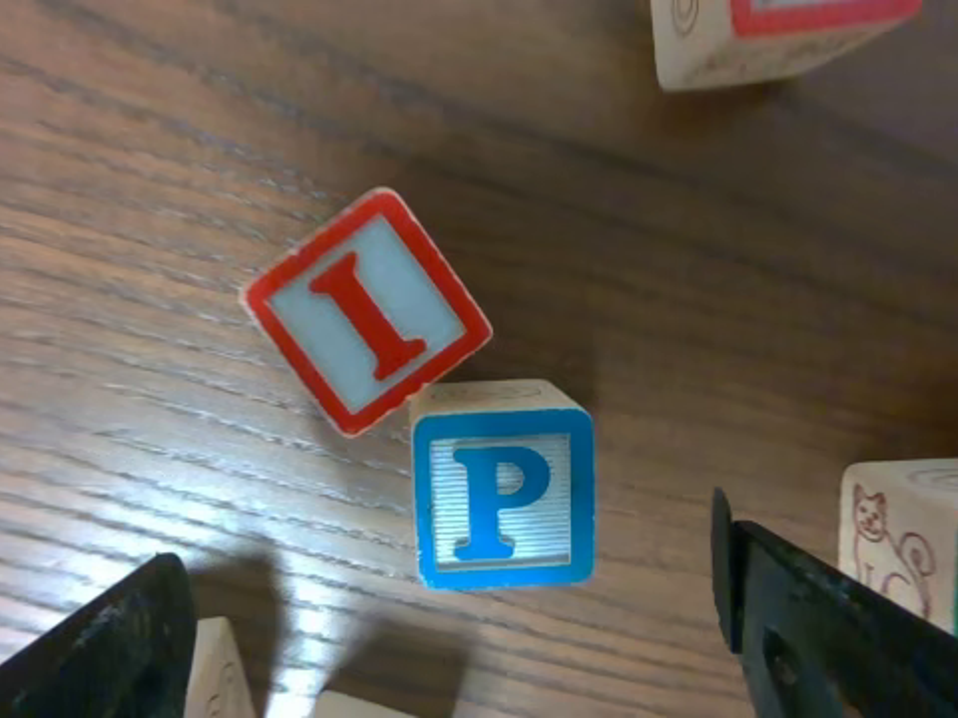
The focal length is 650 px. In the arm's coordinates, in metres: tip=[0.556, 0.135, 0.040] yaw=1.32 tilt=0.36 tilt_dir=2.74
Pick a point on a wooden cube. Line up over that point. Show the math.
Wooden cube: pixel (729, 40)
Going straight down, the gripper lands at: (432, 561)
Offset right in the picture ≈ 0.047 m
Offset up in the picture ≈ 0.084 m
Picture right, in the arm's axes = (cos(yaw), sin(yaw)) = (cos(1.32), sin(1.32)) = (0.248, 0.969)
Picture up, in the arm's axes = (-sin(yaw), cos(yaw)) = (-0.969, 0.248)
Move = offset right * picture right + offset up * picture up = 0.047 * (0.248, 0.969) + 0.084 * (-0.969, 0.248) = (-0.070, 0.066) m
Goal = tip + move = (0.556, 0.135) + (-0.070, 0.066) = (0.486, 0.201) m
Length of the move = sqrt((-0.070)^2 + 0.066^2) = 0.096 m
Lined up before the move (within 0.02 m)? 0.096 >= 0.02, so no
